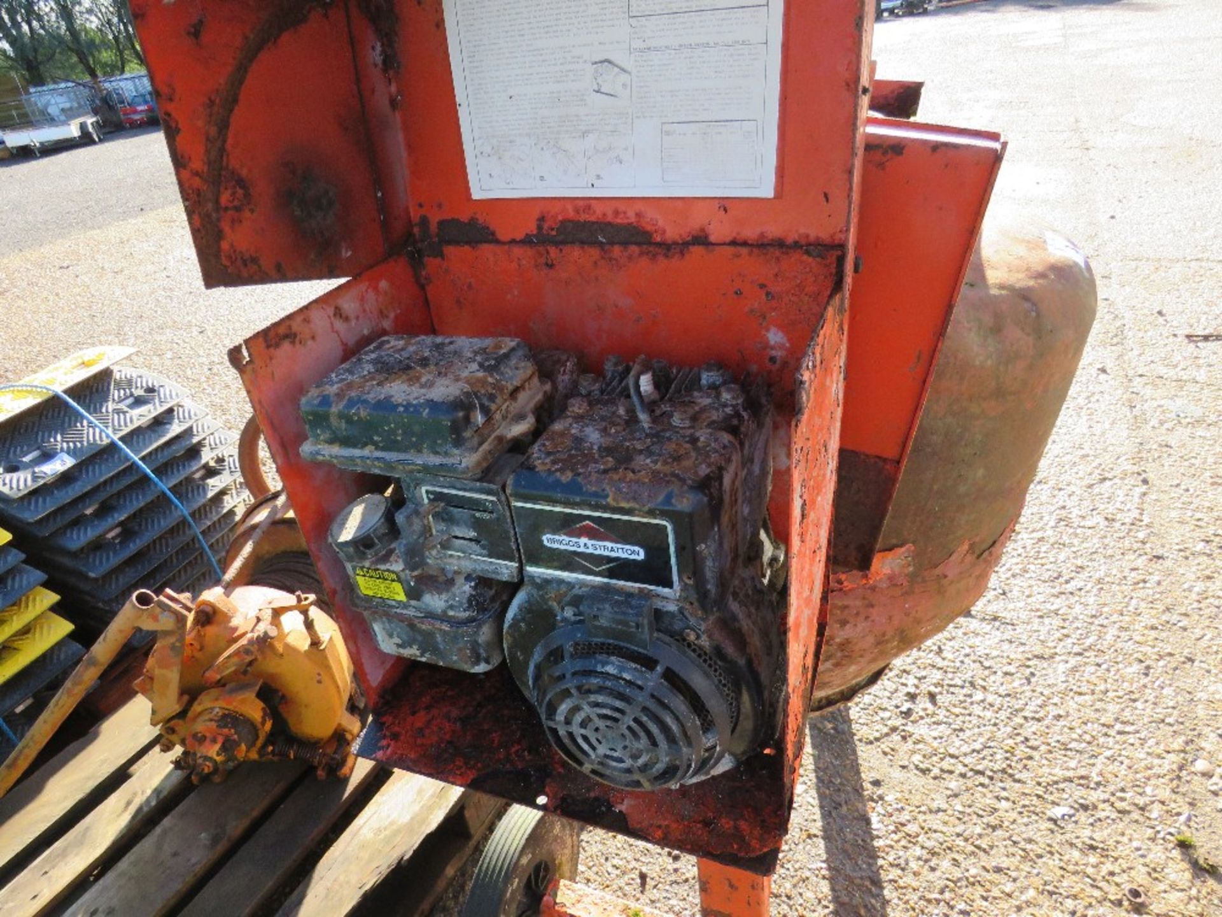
Q: How far away does the briggs & stratton logo badge at pixel (594, 546) sit from the point where this was shot (meters)? Return JSON.
A: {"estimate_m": 0.671}
Q: What's the depth of the green rusty engine cover at pixel (423, 406) in this frame (meters)? Return JSON.
A: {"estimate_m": 0.714}
Q: Along the viewing direction, how far away is the black engine fan cover at pixel (648, 584) (meters)? Return JSON.
A: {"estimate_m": 0.669}
Q: Tell me the distance from the viewpoint to point (168, 640). Give it in meters. Return JSON.
A: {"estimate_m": 1.020}
